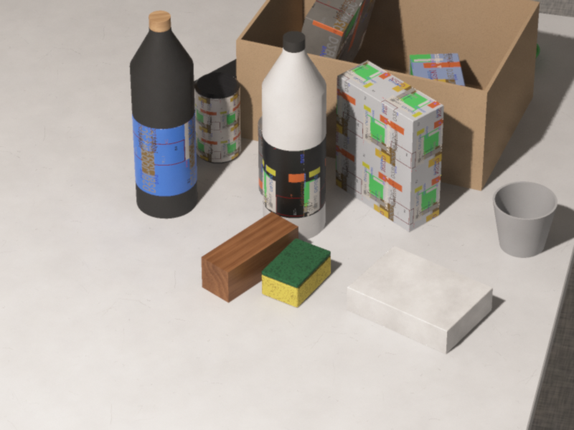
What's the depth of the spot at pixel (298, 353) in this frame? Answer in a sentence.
I'd estimate 3.13 m.
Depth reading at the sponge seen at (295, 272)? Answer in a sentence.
It's roughly 3.20 m from the lens.
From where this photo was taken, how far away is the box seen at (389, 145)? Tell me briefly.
Somewhere near 3.29 m.
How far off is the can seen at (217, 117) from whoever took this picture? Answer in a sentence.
It's roughly 3.42 m from the lens.
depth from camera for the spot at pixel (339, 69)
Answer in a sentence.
It's about 3.39 m away.
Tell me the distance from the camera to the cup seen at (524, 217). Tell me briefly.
3.33 m.
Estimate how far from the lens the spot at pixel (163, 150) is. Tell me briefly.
3.29 m from the camera.
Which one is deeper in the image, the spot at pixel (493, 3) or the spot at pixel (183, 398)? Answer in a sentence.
The spot at pixel (493, 3) is deeper.
